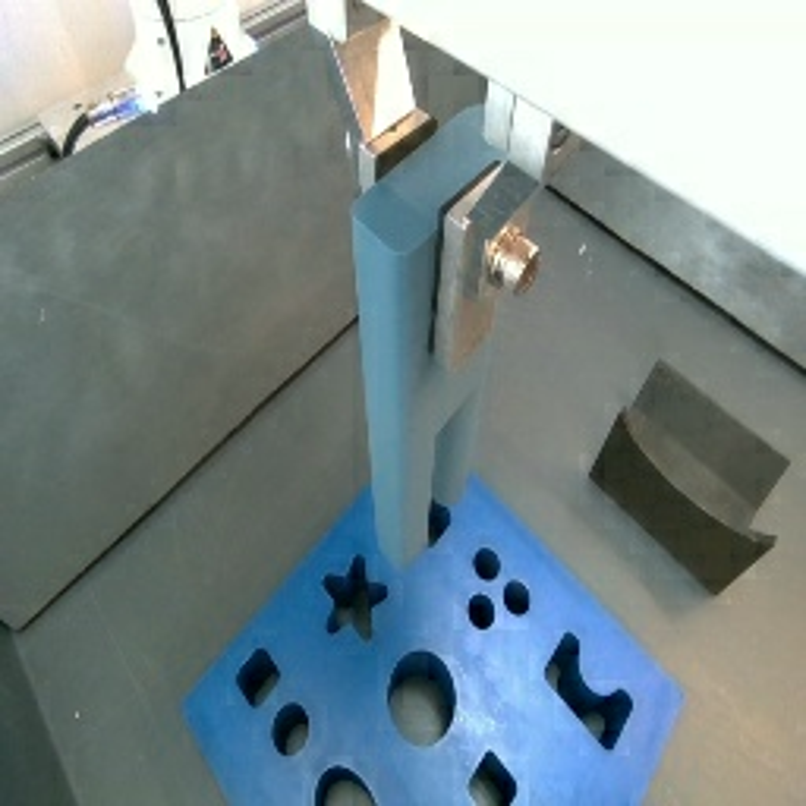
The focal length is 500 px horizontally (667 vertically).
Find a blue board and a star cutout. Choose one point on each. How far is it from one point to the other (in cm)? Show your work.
Blue board: at (543, 694), depth ≈ 31.1 cm
Star cutout: at (354, 596), depth ≈ 38.2 cm
Difference across the image ≈ 12.8 cm
Depth difference = 38.2 - 31.1 = 7.1 cm
Straight-line distance = √(difference across the image² + depth difference²) = √(12.8² + 7.1²) = 14.6 cm
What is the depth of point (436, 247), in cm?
11.8
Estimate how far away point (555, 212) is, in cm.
60.1
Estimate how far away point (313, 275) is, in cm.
48.2
